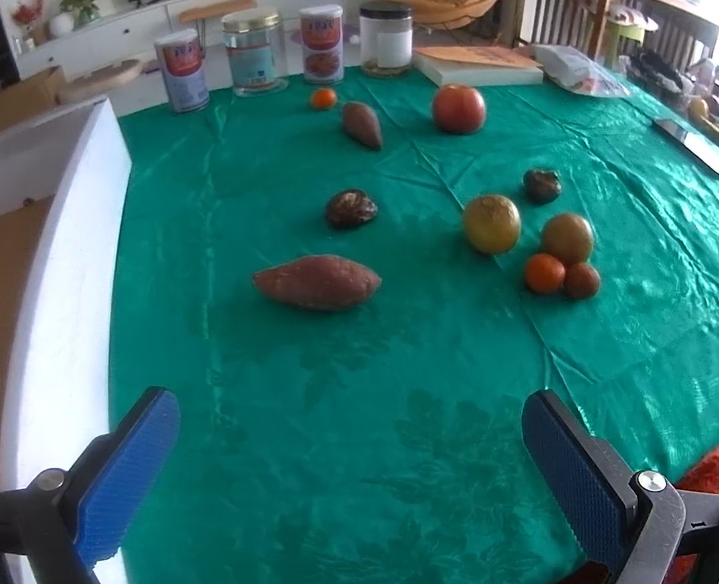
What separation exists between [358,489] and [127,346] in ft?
0.670

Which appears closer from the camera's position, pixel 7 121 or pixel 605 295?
pixel 605 295

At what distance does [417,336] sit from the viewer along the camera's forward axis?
11.61 inches

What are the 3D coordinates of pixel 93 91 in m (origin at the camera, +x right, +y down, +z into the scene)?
(-1.619, -1.206, 1.920)

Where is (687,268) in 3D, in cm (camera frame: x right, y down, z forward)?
(34.3, -2.0, 33.3)

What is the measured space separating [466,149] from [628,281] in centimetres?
23.9

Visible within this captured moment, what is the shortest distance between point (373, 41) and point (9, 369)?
62.5 centimetres

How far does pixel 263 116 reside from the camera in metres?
0.514

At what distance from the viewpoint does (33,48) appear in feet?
5.773

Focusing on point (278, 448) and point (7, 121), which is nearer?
point (278, 448)

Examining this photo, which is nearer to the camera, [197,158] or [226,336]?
[226,336]

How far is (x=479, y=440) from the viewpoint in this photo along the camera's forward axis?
0.244 m

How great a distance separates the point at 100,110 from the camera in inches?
13.73

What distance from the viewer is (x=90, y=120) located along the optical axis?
336 mm

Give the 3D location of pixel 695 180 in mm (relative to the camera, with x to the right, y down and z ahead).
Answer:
(496, -156, 442)

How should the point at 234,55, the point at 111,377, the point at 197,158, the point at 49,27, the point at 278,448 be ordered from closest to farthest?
the point at 278,448, the point at 111,377, the point at 197,158, the point at 234,55, the point at 49,27

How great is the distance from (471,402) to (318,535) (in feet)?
0.422

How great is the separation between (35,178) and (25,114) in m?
2.435

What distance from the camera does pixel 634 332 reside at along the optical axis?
29.0cm

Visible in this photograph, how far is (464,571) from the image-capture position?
0.626 ft

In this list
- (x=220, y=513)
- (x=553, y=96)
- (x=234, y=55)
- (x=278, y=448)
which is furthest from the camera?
(x=553, y=96)

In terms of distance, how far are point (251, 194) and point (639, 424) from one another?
0.403 meters

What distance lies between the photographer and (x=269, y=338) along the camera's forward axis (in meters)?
0.294
